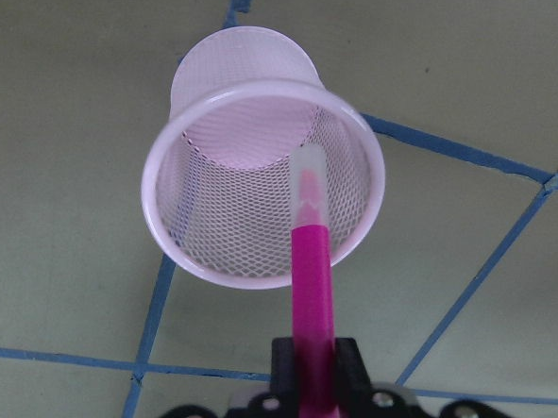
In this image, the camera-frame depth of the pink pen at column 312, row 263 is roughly 15.4 cm.
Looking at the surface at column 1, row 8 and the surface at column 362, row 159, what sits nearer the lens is the surface at column 362, row 159.
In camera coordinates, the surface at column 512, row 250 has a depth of 33.7 cm.
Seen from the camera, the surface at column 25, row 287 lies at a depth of 29.4 cm.
